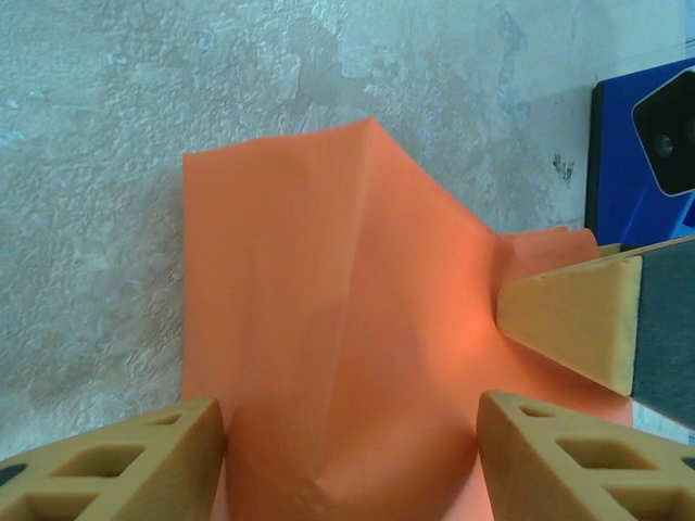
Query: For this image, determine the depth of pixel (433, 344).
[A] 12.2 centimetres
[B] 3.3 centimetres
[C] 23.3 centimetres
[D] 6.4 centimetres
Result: [A] 12.2 centimetres
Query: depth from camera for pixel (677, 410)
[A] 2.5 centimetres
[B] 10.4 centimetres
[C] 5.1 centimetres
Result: [B] 10.4 centimetres
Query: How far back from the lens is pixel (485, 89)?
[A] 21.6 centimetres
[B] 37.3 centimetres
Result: [A] 21.6 centimetres
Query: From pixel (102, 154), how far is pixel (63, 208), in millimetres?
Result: 17 millimetres
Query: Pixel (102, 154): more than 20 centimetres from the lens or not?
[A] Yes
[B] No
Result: [B] No
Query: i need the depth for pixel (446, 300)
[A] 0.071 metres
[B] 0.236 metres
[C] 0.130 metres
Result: [C] 0.130 metres
